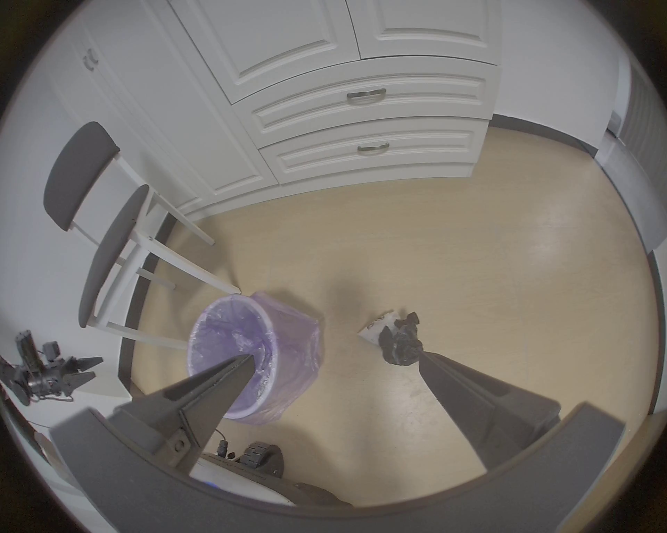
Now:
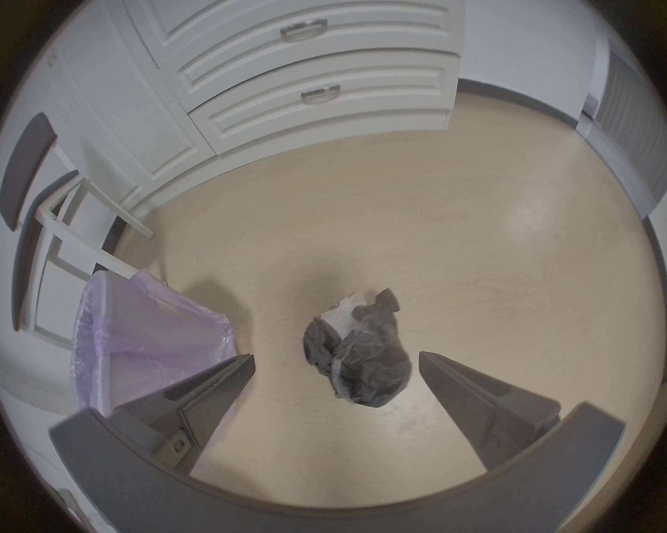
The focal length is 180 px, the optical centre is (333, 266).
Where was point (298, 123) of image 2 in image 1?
[351, 168]
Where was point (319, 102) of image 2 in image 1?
[371, 154]
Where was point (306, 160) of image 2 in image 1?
[356, 200]
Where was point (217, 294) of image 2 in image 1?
[292, 302]
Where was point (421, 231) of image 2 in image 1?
[438, 271]
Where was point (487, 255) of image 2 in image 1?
[480, 291]
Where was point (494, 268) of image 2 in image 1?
[483, 301]
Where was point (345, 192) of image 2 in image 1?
[388, 235]
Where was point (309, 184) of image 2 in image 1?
[360, 223]
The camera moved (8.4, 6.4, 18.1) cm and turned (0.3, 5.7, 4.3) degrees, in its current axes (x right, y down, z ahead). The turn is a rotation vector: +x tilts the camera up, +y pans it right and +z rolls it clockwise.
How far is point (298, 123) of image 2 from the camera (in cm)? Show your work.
Same point in image 1: (351, 168)
Lens distortion: too large to triangulate
Estimated depth ≈ 44.9 cm
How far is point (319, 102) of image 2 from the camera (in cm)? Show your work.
Same point in image 1: (371, 154)
Lens distortion: too large to triangulate
Estimated depth ≈ 39.4 cm
